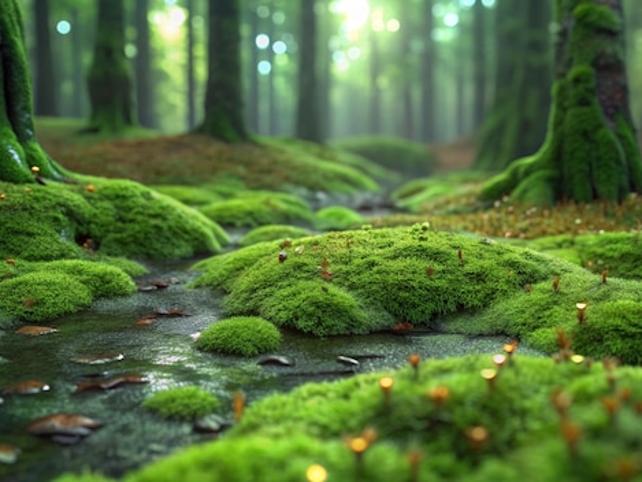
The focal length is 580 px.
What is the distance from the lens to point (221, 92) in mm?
23980

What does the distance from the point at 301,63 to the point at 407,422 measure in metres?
31.5

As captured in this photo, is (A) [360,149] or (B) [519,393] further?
(A) [360,149]

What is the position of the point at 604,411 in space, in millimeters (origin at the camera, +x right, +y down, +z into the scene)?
(1583, 953, 3313)

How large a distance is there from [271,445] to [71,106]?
5745 cm

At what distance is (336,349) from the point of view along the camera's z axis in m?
6.02

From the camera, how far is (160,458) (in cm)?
372

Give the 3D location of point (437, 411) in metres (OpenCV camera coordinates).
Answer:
(0.72, 1.05, 3.62)

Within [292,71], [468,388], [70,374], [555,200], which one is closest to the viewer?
[468,388]

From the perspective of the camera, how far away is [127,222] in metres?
10.7

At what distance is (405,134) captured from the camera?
171 ft

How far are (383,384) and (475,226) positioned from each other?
32.7 feet

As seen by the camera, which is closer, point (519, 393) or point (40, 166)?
point (519, 393)

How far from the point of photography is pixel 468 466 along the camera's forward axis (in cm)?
324

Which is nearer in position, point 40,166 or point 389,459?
point 389,459

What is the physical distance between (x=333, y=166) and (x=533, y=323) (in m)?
20.0

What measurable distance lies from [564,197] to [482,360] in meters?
10.8

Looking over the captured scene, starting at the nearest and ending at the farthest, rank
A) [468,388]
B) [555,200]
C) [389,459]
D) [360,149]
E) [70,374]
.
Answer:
[389,459]
[468,388]
[70,374]
[555,200]
[360,149]

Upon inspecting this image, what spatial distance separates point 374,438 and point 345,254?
4.95 metres

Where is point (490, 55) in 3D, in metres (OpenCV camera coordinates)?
(14.63, -16.02, 50.72)

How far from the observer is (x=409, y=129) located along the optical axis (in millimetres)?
52275

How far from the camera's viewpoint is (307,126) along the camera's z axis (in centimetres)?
3337

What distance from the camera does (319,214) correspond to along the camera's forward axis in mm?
16796
